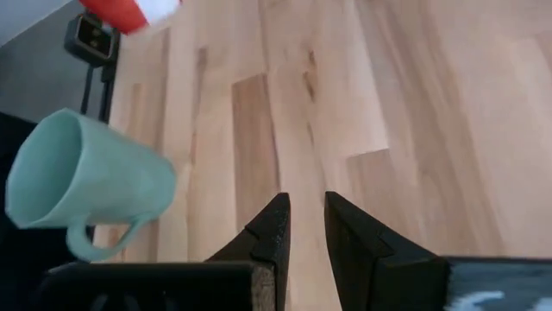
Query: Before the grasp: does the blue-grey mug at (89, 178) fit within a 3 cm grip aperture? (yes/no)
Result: No
